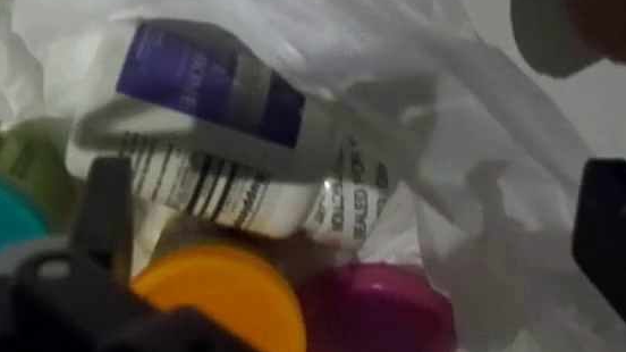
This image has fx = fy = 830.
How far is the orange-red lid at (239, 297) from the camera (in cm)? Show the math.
Physical size ≈ 4.1 cm
Edges: (160, 260), (304, 328)
Apparent size = sqrt((304 - 160)^2 + (328 - 260)^2) = 159 px
Depth = focal length * physical size / apparent size = 830 * 4.1 / 159 = 21.4 cm
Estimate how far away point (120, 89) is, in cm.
20.6
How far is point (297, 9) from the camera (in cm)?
17.9
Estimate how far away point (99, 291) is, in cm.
11.0
